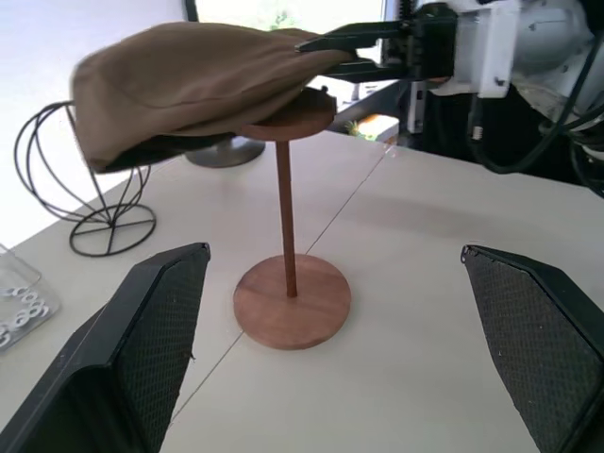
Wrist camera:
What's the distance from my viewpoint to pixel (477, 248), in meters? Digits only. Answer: 0.098
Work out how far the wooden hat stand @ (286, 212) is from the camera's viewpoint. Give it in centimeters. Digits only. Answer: 35.6
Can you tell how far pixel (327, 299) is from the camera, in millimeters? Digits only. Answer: 443
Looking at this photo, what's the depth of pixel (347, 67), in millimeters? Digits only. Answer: 282
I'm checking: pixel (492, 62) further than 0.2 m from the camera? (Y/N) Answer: Y
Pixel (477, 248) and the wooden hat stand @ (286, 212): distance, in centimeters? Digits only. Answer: 26.5
